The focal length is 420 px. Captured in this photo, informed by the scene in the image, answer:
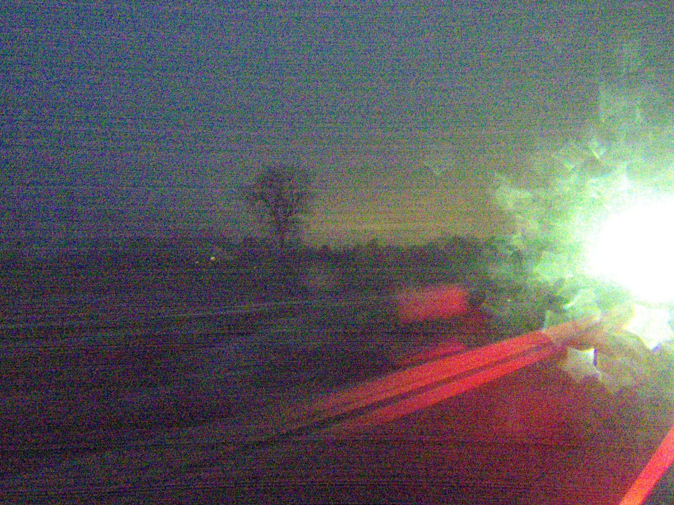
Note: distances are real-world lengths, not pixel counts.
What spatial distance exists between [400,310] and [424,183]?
7.06 meters

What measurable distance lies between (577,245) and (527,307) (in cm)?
6125

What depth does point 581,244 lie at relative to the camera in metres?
57.3

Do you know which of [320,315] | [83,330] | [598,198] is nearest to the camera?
[83,330]

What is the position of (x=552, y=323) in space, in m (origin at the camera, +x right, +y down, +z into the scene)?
(4.60, 1.47, 8.74)

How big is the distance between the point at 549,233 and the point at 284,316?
65389mm

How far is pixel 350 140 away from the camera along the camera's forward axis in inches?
78.8

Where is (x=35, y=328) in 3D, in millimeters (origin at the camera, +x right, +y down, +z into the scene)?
(-5629, 1360, 8122)

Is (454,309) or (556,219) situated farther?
(556,219)

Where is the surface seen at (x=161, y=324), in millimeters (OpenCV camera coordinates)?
(-3317, 1317, 8107)

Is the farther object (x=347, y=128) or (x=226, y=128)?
(x=347, y=128)

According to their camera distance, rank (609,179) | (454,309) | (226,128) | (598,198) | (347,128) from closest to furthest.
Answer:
(226,128) < (347,128) < (454,309) < (598,198) < (609,179)

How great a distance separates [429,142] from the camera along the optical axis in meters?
2.48

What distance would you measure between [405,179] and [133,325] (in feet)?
22.7

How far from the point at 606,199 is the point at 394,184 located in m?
68.7

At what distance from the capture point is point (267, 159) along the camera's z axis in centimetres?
178

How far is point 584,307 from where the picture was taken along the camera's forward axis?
10.5 m

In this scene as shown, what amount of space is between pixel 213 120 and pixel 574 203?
63.1 metres

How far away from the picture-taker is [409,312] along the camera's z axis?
9.55 metres

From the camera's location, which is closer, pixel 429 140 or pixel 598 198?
pixel 429 140

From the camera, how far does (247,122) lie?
170 cm

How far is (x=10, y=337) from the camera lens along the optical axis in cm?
668

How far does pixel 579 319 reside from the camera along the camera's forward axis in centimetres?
898
